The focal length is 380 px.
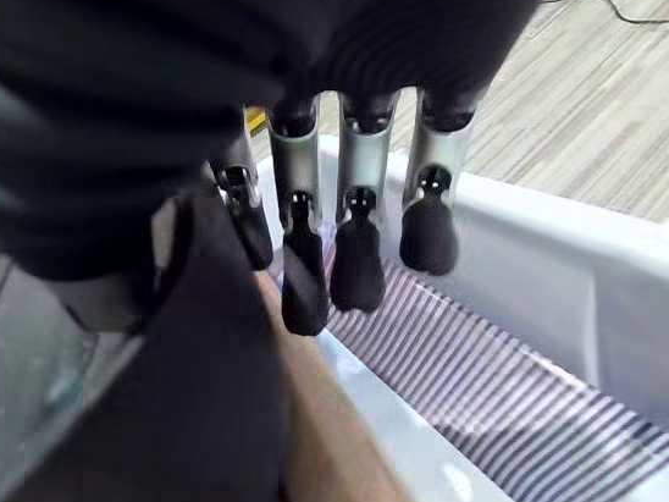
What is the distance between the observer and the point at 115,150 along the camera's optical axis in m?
0.05

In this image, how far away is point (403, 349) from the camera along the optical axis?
0.21m

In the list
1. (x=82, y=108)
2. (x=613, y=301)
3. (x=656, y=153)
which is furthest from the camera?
(x=656, y=153)

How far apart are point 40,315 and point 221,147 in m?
0.07

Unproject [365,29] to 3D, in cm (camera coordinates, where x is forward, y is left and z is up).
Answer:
(7.0, -0.5, 3.9)

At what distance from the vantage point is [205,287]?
8.2 cm

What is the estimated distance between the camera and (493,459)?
0.16 m

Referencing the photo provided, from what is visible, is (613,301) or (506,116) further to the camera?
(506,116)

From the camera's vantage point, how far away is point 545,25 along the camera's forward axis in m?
1.13

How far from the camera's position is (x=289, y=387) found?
116 mm

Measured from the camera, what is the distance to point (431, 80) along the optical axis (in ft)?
0.28

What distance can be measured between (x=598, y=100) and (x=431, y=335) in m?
0.93

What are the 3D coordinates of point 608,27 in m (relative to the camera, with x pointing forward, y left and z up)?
(1.027, -0.677, 0.555)

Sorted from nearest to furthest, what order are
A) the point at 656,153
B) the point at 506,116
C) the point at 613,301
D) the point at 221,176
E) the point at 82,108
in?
the point at 82,108 < the point at 221,176 < the point at 613,301 < the point at 656,153 < the point at 506,116

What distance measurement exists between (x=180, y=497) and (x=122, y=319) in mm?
37

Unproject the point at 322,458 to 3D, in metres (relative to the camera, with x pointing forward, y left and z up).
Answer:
(0.107, 0.003, -0.058)

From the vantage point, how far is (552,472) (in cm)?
15.2

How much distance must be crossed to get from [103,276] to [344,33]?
62 mm

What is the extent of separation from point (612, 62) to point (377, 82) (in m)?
1.13

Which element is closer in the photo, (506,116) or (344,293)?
(344,293)

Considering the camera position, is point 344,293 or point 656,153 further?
point 656,153

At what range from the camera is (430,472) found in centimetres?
17.1

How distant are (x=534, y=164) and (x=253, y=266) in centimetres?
86.3
